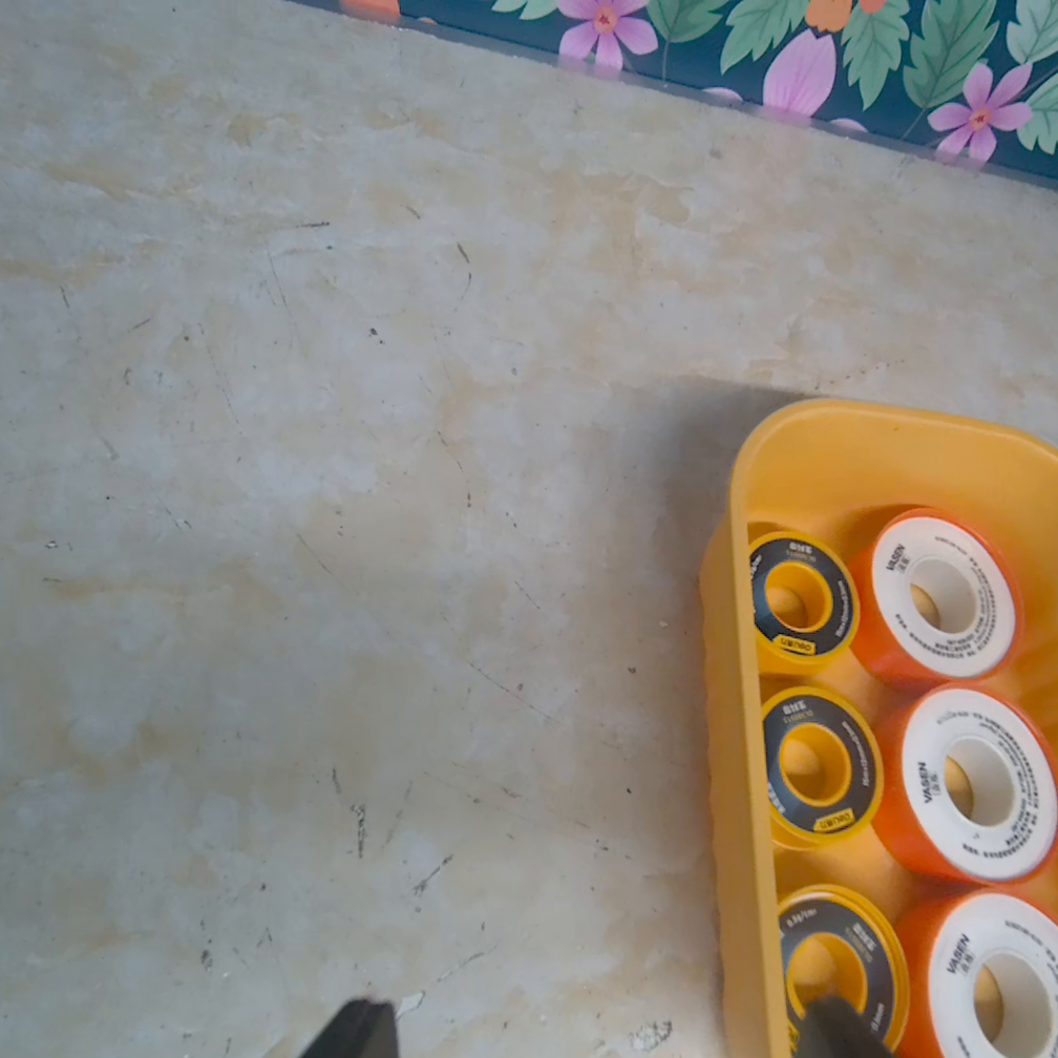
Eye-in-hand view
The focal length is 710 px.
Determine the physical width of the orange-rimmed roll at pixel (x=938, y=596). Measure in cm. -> 6.1 cm
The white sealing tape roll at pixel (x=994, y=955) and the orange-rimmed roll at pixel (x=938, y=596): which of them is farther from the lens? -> the orange-rimmed roll
